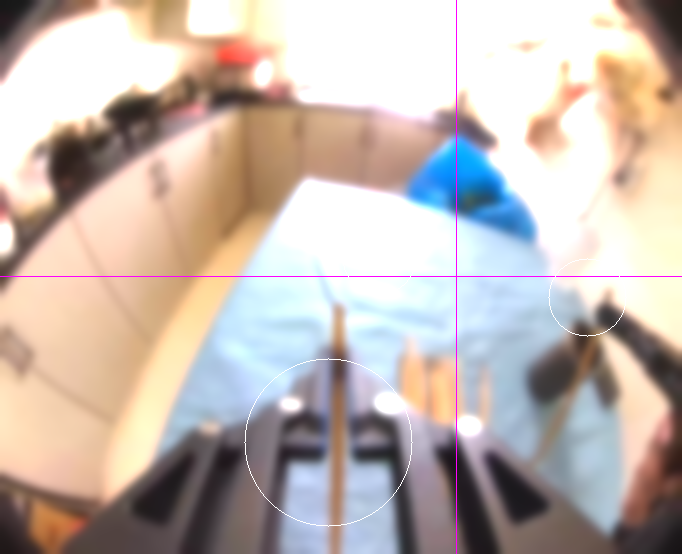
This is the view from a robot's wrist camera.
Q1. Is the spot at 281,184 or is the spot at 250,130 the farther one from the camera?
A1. spot at 281,184

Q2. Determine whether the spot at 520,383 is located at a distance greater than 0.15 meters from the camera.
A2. Yep

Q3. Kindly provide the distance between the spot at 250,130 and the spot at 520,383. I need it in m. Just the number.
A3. 1.655

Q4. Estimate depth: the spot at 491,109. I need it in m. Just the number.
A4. 1.089

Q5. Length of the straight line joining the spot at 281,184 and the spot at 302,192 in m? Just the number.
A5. 1.169

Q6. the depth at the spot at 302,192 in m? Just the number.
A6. 0.517

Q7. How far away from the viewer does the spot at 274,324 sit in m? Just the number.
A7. 0.299

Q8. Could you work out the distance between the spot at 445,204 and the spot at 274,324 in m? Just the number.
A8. 0.668

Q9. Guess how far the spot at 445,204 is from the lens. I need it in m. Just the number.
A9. 0.739

